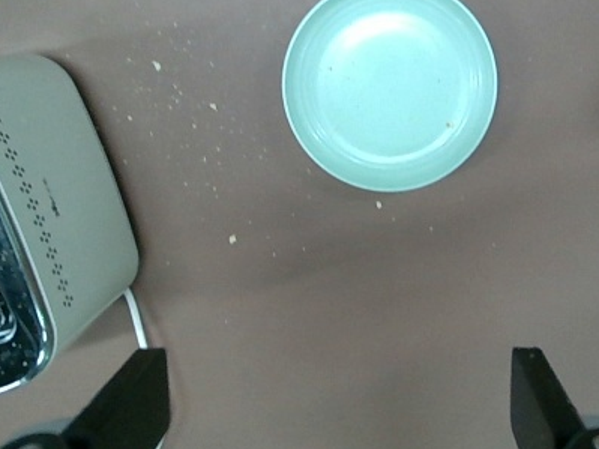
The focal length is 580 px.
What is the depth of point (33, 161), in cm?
43.8
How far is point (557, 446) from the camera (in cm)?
11.2
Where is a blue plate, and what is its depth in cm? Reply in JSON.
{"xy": [389, 84], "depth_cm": 55.2}
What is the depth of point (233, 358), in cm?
60.3
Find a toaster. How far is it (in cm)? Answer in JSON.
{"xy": [15, 247], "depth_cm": 39.9}
